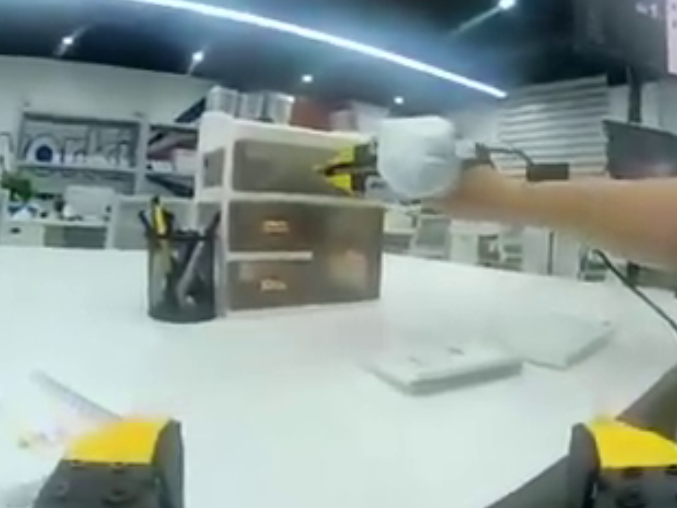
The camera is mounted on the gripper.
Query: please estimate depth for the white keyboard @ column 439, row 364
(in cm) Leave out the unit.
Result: 35.2
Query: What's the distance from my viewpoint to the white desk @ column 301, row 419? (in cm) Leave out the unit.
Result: 27.7
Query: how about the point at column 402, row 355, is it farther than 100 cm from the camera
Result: No.
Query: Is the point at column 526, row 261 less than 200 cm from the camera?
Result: No.
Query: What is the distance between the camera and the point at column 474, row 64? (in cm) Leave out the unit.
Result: 475.2
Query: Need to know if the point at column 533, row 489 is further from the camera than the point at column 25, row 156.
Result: No.
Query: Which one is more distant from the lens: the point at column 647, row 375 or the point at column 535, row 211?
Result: point at column 535, row 211
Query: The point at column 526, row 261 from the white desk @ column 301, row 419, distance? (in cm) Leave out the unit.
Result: 495.8
